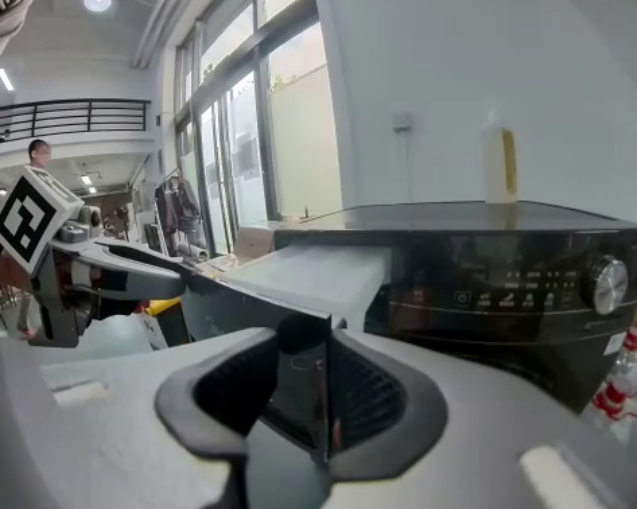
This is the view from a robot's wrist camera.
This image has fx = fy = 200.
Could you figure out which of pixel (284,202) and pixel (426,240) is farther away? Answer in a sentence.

That's pixel (284,202).

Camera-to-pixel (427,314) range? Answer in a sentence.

It's roughly 24 cm from the lens.

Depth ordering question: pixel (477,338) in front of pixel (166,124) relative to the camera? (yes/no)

Yes.

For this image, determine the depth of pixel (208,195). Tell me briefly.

Somewhere near 266 cm.

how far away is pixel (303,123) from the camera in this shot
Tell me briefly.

Approximately 146 cm.

